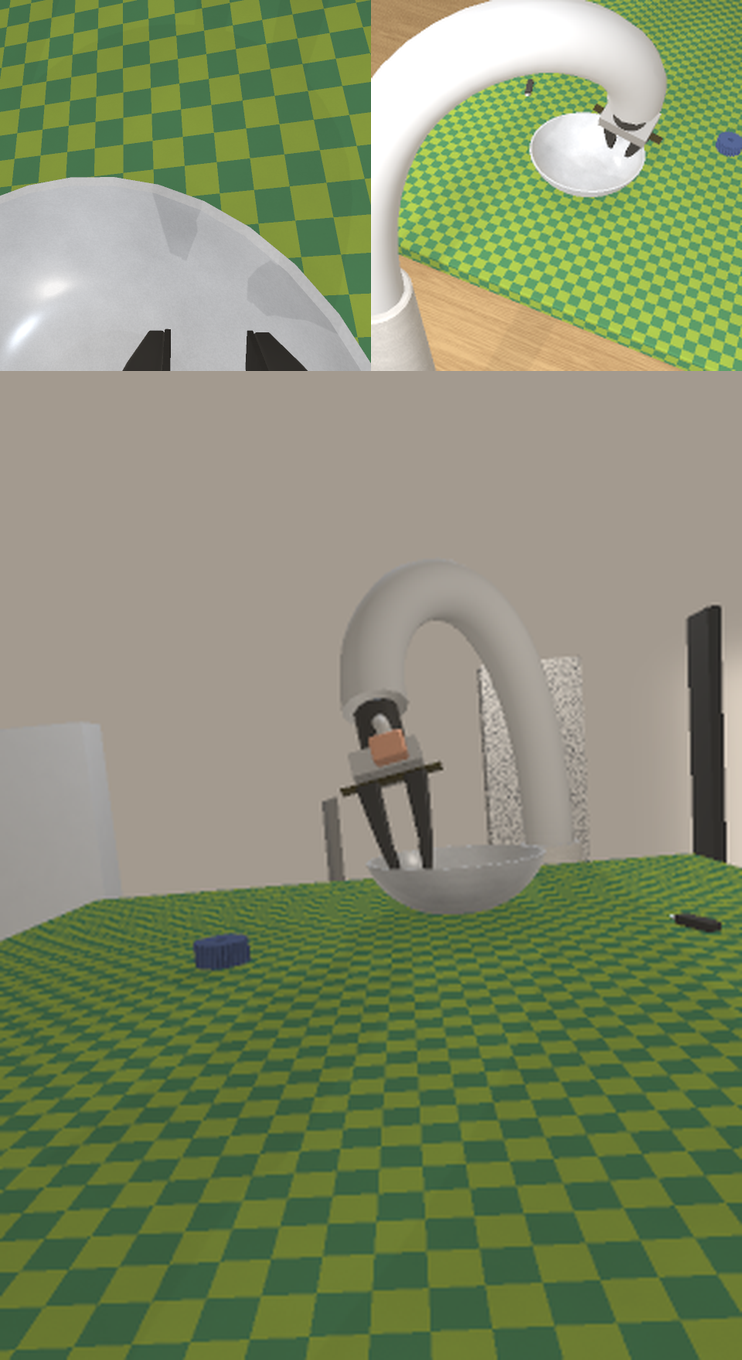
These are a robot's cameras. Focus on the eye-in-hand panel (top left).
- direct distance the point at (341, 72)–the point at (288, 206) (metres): 0.072
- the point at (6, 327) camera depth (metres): 0.138
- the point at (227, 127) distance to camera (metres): 0.164
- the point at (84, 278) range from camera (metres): 0.140
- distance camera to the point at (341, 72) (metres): 0.163
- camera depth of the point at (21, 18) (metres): 0.209
